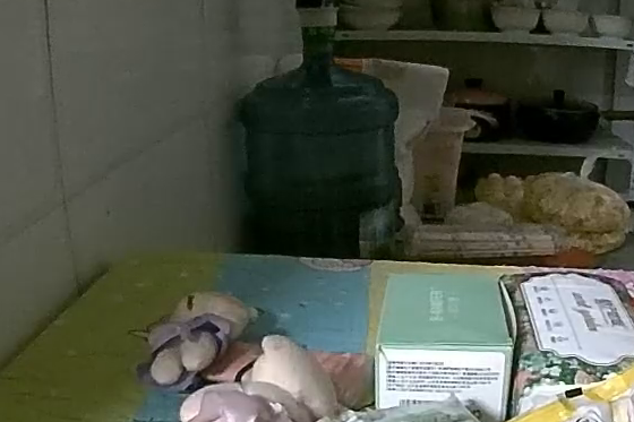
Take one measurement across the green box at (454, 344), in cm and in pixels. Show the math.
Real size ≈ 6.6 cm
Edges: (377, 336), (513, 351)
Size in pixels = √((513 - 377)² + (351 - 336)²) = 137 px
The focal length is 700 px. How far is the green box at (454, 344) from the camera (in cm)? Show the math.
Distance = focal length × real size / size in pixels = 700 × 6.6 / 137 = 33.7 cm
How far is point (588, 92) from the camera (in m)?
2.27
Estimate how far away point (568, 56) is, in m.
2.22
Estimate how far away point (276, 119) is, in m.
1.09
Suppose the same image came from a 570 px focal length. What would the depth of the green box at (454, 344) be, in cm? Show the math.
Distance = focal length × real size / size in pixels = 570 × 6.6 / 137 = 27.5 cm
